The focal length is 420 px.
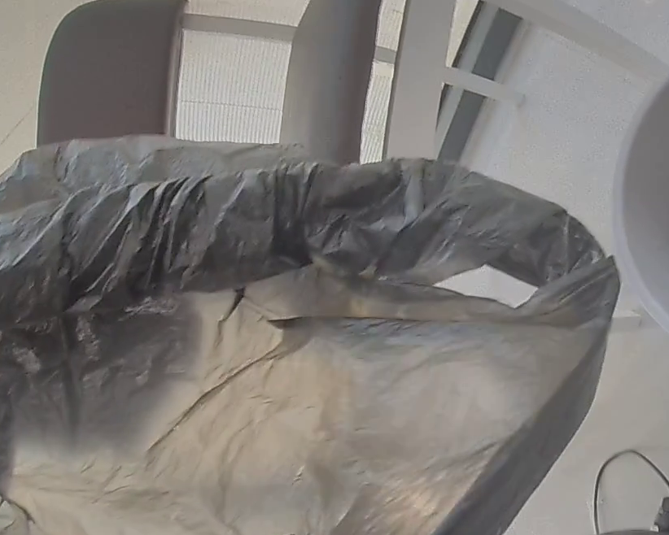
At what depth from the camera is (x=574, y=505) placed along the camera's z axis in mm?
554

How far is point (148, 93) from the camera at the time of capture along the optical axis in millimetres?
600

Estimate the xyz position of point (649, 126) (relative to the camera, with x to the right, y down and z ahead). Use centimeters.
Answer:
(23.0, -12.0, 25.6)

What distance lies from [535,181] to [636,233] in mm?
483

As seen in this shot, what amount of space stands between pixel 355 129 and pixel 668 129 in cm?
24.8

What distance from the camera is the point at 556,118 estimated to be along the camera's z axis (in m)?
0.654

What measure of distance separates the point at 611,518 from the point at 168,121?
897 mm

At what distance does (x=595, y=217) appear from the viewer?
1.857ft

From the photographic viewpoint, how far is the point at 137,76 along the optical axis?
593 mm

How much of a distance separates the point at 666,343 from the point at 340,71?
1.661ft

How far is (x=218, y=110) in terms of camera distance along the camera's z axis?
0.905m

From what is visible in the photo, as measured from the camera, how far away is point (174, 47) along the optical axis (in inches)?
23.42

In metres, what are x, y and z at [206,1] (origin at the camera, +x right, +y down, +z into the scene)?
(-0.269, -0.493, 0.765)

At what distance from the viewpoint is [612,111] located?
0.530 metres

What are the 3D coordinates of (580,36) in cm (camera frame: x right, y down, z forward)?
(22.9, -24.9, 35.6)

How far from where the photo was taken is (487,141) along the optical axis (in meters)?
0.866
